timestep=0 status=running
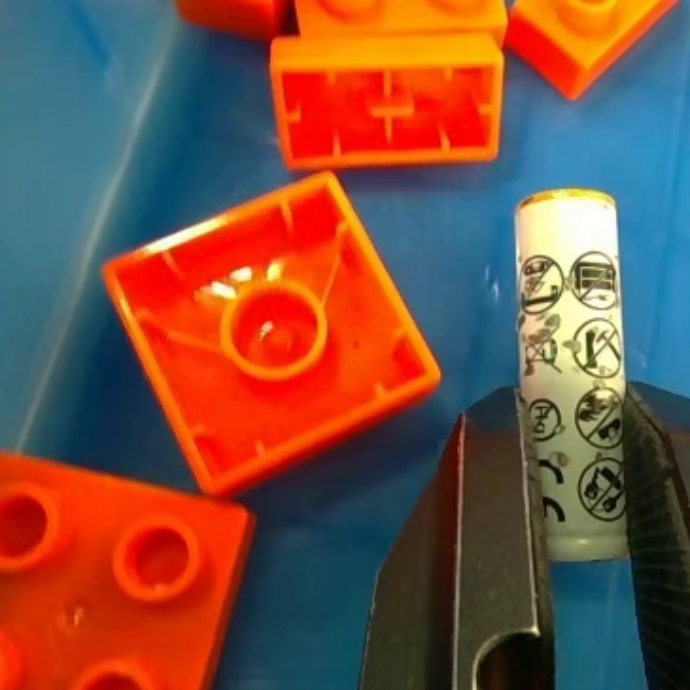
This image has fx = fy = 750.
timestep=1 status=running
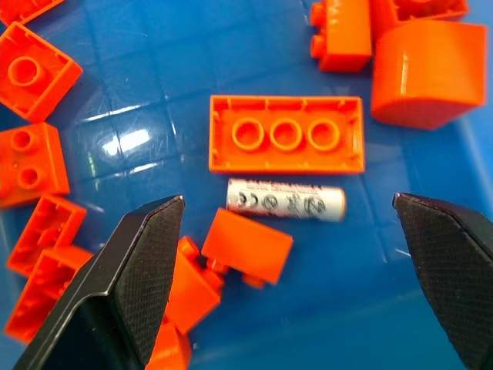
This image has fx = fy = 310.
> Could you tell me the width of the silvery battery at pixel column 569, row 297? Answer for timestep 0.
1.4 centimetres
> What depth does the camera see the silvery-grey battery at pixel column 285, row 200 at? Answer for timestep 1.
12.1 centimetres
